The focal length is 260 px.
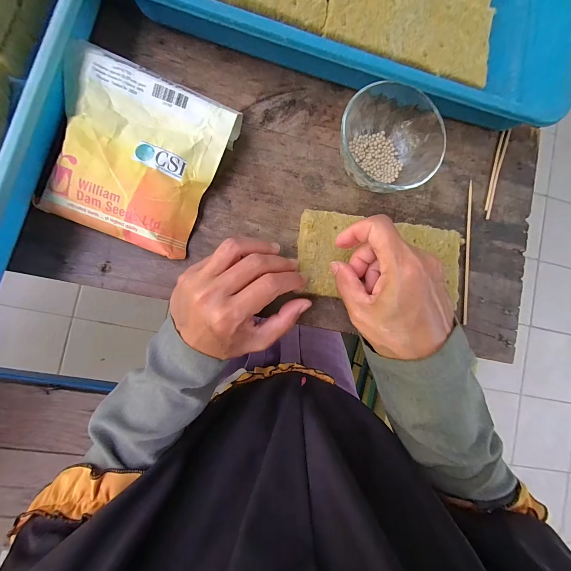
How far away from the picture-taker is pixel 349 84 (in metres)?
0.246

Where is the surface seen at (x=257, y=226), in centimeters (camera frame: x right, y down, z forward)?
(-2.6, -5.5, 24.4)

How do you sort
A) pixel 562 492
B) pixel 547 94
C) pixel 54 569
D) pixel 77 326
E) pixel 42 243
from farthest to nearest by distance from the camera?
pixel 562 492
pixel 77 326
pixel 547 94
pixel 42 243
pixel 54 569

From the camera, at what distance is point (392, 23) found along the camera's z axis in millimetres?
216

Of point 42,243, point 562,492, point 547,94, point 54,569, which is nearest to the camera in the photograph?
point 54,569

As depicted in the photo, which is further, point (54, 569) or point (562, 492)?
point (562, 492)

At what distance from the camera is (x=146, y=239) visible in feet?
0.695

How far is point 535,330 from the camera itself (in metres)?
1.116

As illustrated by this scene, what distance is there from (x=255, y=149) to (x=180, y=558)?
32.0 cm

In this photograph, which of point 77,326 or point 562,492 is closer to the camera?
point 77,326

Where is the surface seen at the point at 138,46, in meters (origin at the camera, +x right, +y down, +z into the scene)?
(-0.133, -0.216, 0.237)

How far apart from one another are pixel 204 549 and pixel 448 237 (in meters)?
0.313

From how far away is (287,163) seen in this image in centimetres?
25.1

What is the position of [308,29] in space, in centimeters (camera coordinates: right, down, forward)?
(1.8, -20.4, 20.9)

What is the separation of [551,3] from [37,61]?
0.468 meters

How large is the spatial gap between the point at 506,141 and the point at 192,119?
12.55 inches

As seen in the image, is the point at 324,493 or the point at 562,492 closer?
the point at 324,493

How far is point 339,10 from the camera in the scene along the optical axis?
21.0 centimetres

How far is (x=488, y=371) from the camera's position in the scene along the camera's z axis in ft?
3.856

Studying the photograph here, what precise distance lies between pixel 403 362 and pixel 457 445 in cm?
9.4

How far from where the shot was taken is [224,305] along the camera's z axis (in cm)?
17.7

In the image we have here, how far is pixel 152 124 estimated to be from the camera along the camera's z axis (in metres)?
0.208

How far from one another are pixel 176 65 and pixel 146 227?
16.0 centimetres
